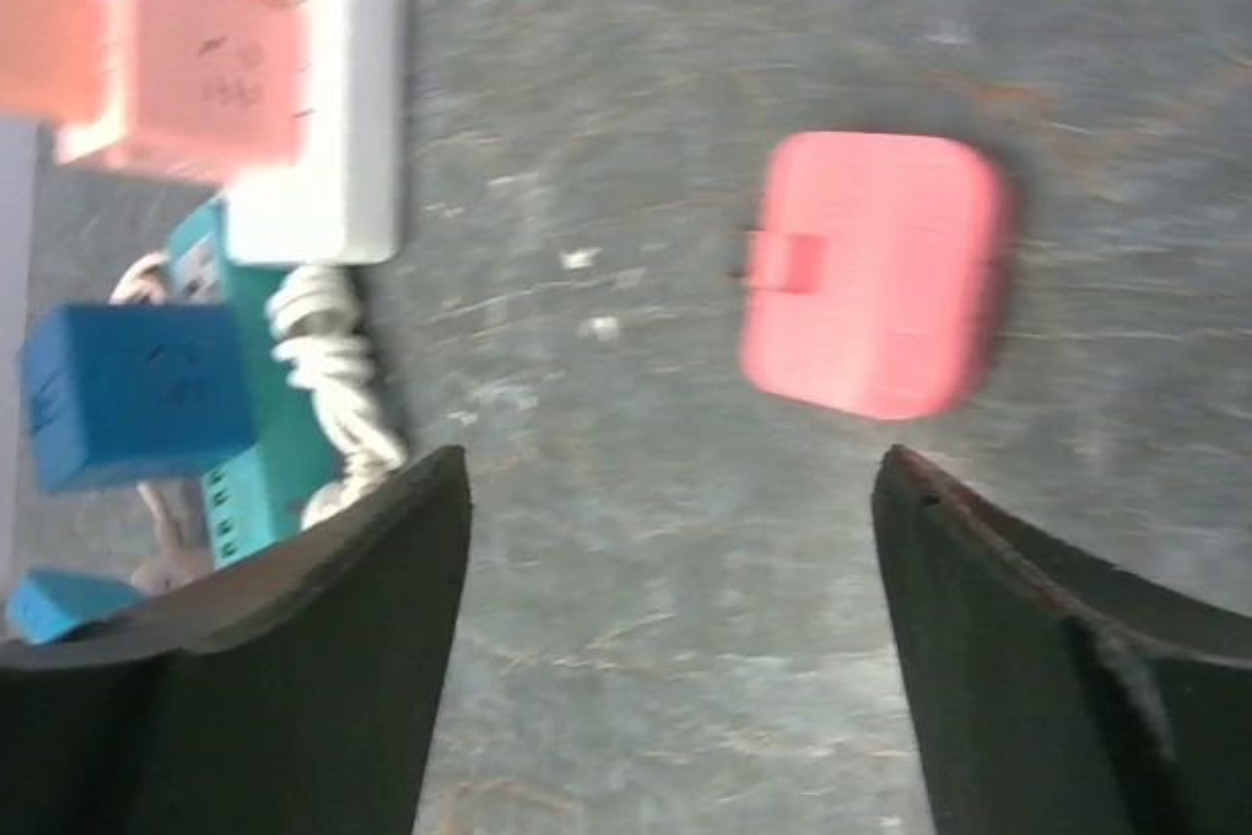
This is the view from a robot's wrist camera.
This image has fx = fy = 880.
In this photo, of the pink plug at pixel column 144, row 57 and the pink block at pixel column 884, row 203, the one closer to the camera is the pink block.
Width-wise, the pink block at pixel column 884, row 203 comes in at 0.059 m.
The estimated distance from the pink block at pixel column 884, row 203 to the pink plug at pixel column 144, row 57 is 0.241 m.
